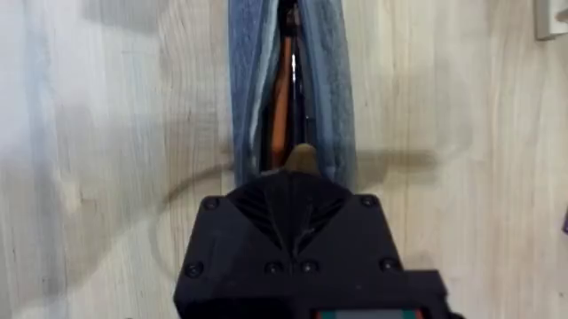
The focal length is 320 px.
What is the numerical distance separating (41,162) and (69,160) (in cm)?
2.4

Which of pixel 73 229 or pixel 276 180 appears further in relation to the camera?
pixel 73 229

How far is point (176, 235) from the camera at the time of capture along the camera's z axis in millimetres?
277

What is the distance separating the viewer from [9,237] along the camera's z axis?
0.915 ft

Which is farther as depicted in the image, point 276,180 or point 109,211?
point 109,211

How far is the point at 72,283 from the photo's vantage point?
0.920ft

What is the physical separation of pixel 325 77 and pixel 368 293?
0.383ft

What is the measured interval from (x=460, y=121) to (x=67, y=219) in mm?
343

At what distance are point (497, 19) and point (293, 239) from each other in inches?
10.12

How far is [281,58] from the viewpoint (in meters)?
0.230

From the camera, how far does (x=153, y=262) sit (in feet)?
0.914

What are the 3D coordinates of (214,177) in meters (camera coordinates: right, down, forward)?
(-0.062, 0.019, 0.274)

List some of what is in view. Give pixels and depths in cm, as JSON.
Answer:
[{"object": "bag", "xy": [287, 80], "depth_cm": 23.3}]

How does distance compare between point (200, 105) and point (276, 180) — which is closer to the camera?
point (276, 180)

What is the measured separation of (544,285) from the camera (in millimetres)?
276

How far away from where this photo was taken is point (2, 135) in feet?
0.898

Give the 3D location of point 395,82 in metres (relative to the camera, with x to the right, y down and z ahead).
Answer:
(0.089, -0.060, 0.269)

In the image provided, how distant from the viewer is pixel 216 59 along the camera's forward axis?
26.9 cm
